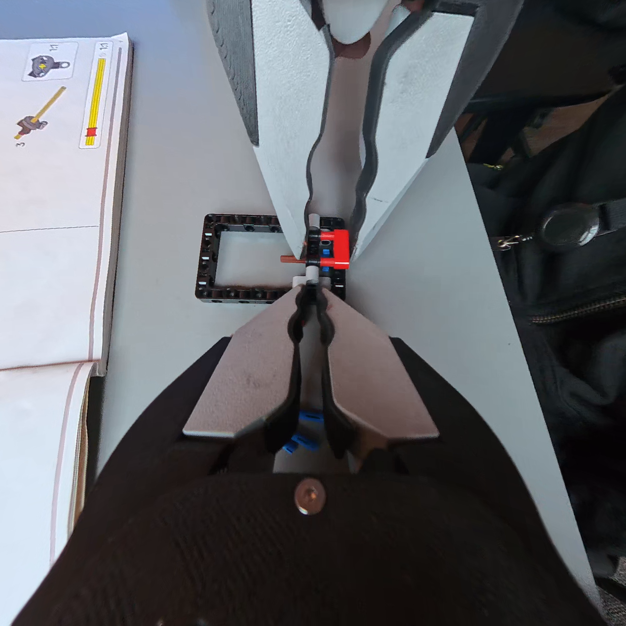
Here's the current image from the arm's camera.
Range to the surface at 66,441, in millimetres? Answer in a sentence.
Measured from the camera, the surface at 66,441 is 124mm away.
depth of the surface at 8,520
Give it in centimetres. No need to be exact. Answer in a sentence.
The estimated depth of the surface at 8,520 from the camera is 12cm.
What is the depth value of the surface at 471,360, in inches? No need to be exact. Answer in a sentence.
Looking through the camera, the surface at 471,360 is about 6in away.
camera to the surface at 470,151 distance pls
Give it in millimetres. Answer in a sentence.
Seen from the camera, the surface at 470,151 lies at a depth of 420mm.
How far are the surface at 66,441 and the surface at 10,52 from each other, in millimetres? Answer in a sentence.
The distance from the surface at 66,441 to the surface at 10,52 is 299mm.
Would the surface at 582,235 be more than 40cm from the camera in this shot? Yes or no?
no
